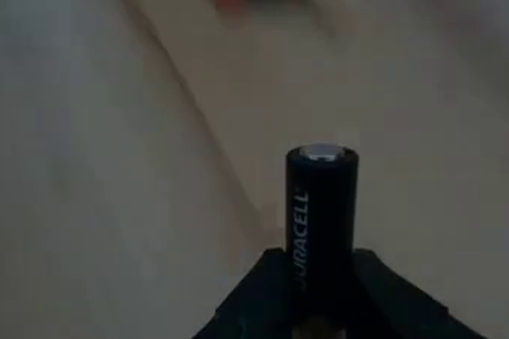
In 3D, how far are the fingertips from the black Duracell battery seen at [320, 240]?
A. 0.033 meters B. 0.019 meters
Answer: B
